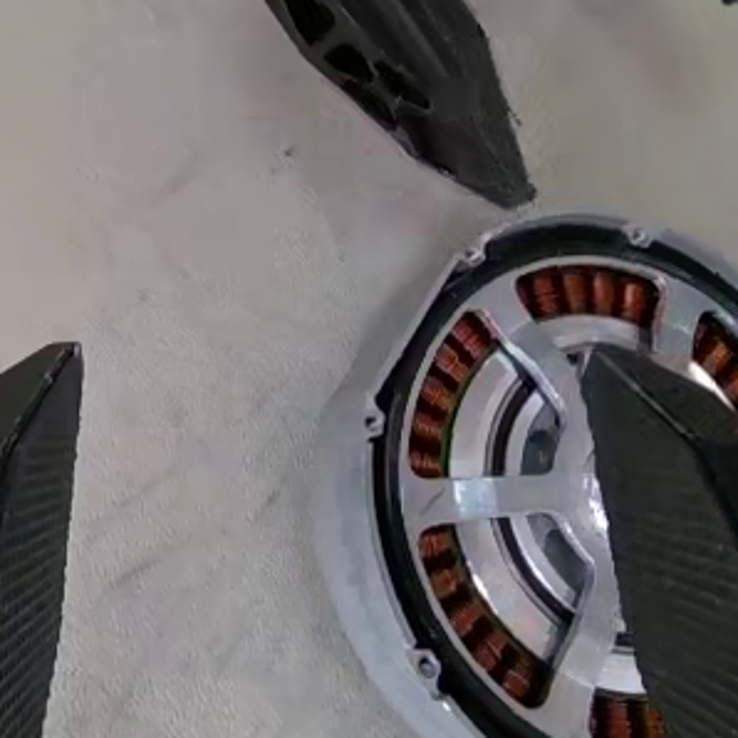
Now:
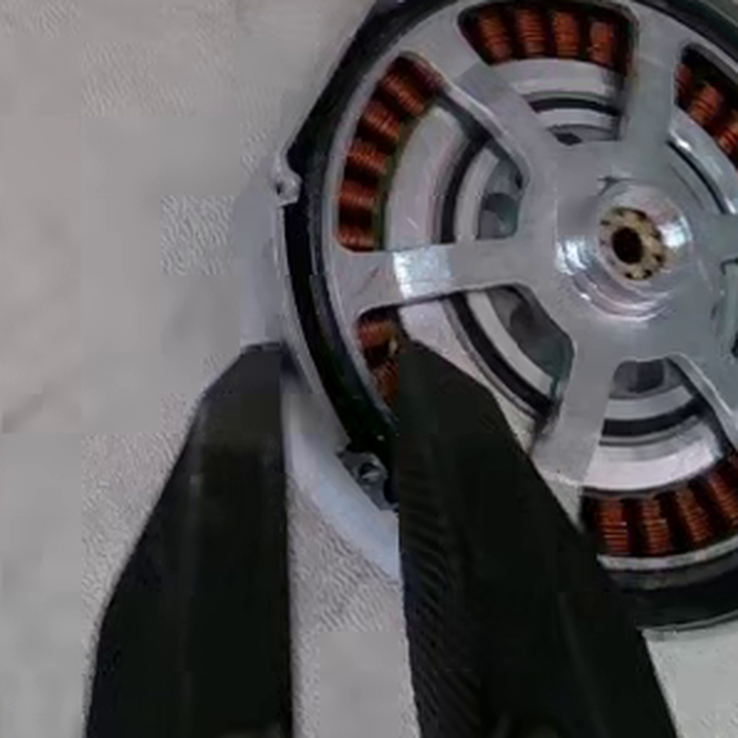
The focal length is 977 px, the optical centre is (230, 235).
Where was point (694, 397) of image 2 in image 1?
hidden
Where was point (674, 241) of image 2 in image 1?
hidden
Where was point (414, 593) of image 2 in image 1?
on the gripper
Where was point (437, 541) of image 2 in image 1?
on the gripper
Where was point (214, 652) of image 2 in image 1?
on the gripper
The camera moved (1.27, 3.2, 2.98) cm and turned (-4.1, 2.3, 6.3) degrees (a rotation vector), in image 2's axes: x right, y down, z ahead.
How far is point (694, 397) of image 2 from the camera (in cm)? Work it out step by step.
In image 1: hidden, so can't triangulate
Estimated depth ≈ 12.3 cm
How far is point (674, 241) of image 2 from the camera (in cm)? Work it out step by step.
In image 1: hidden, so can't triangulate
Estimated depth ≈ 12.3 cm
